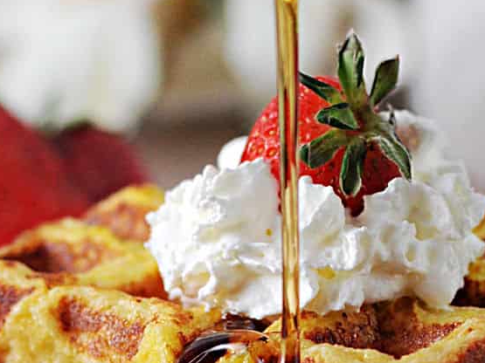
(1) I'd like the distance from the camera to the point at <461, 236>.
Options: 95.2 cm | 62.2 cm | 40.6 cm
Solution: 40.6 cm
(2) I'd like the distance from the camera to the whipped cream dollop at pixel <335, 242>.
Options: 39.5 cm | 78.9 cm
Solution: 39.5 cm
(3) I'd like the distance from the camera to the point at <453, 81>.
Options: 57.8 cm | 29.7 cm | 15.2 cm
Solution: 57.8 cm
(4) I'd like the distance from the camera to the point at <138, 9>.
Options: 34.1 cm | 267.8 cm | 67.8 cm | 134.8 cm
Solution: 67.8 cm
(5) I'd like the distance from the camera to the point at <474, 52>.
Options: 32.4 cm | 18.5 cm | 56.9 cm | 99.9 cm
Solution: 56.9 cm
